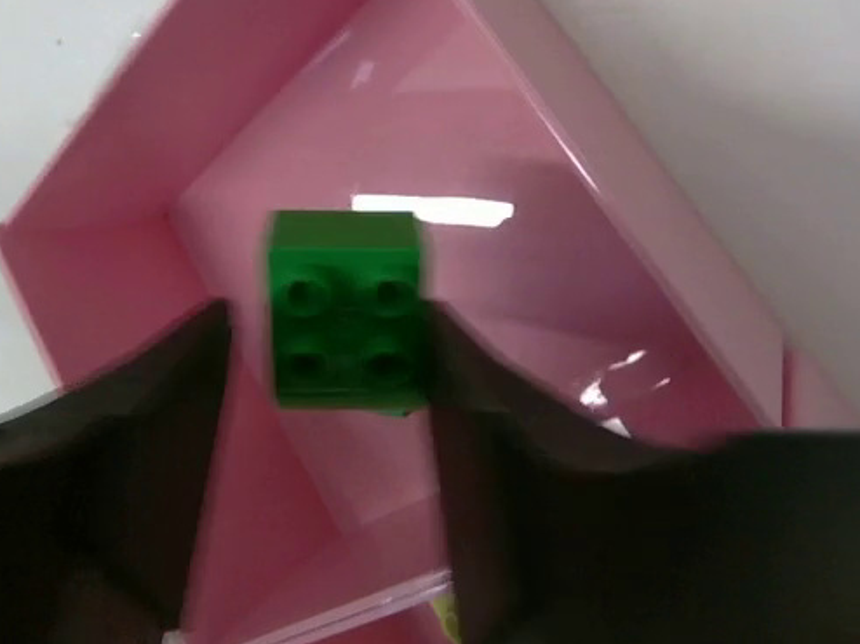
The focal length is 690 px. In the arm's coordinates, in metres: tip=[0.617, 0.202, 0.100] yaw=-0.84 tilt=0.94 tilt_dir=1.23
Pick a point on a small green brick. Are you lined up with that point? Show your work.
Small green brick: pixel (349, 322)
Where the gripper would land, going straight down: (463, 273)
Offset right in the picture ≈ 0.015 m (as if seen from straight overhead; perspective puts the point's pixel left of the landing spot)
Offset up in the picture ≈ 0.002 m
Picture right, in the arm's axes = (cos(yaw), sin(yaw)) = (cos(-0.84), sin(-0.84)) = (0.667, -0.745)
Picture up, in the arm's axes = (-sin(yaw), cos(yaw)) = (0.745, 0.667)
Move = offset right × picture right + offset up × picture up = 0.015 × (0.667, -0.745) + 0.002 × (0.745, 0.667) = (0.011, -0.010) m
Goal = tip + move = (0.617, 0.202) + (0.011, -0.010) = (0.628, 0.192) m
Length of the move = √(0.011² + (-0.010)²) = 0.015 m
Lined up (within 0.02 m)? 0.015 < 0.02, so yes
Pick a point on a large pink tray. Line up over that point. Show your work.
Large pink tray: pixel (357, 56)
Where the gripper would land, going straight down: (463, 273)
Offset right in the picture ≈ -0.036 m
Offset up in the picture ≈ 0.067 m
Picture right, in the arm's axes = (cos(yaw), sin(yaw)) = (cos(-0.84), sin(-0.84)) = (0.667, -0.745)
Picture up, in the arm's axes = (-sin(yaw), cos(yaw)) = (0.745, 0.667)
Move = offset right × picture right + offset up × picture up = -0.036 × (0.667, -0.745) + 0.067 × (0.745, 0.667) = (0.026, 0.072) m
Goal = tip + move = (0.617, 0.202) + (0.026, 0.072) = (0.643, 0.274) m
Length of the move = √(0.026² + 0.072²) = 0.077 m
Lined up before the move (within 0.02 m)? 0.077 ≥ 0.02, so no
